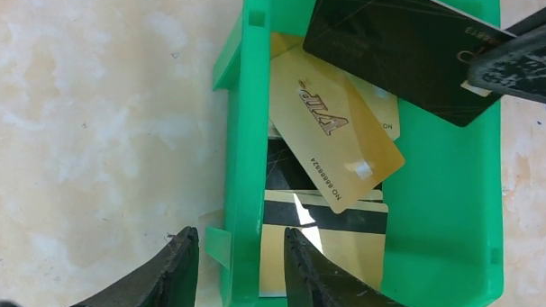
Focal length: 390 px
Q: Work out how far left or right the gold card @ [341, 145] is from the claw. Answer in m. Roughly is fine.
A: right 0.05 meters
Q: Fingertips: closer than 0.049 meters to the green bin @ [442, 194]?
A: no
Q: how much left or right till im lined up with the dark card @ [386, 34]
Answer in m. Roughly is fine.
A: right 0.06 meters
Q: how far ahead along the gripper direction is the gold card @ [341, 145]
Answer in m. Roughly is fine.
A: 0.07 meters
